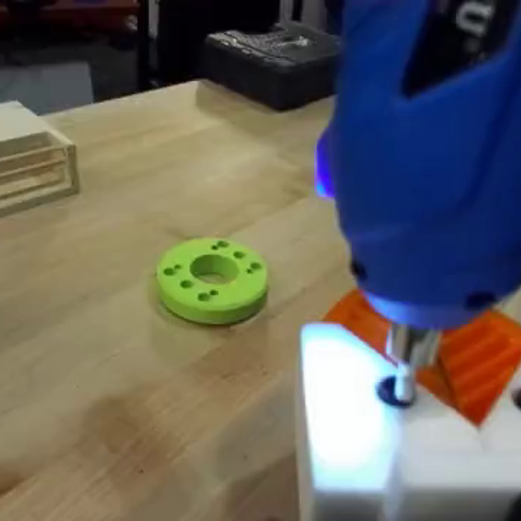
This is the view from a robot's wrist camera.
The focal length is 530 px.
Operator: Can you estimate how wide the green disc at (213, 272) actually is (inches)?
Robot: 3.3
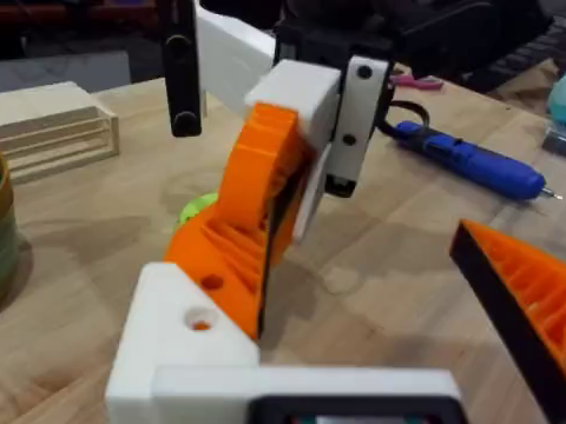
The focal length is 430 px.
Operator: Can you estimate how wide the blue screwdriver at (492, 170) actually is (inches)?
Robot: 1.7
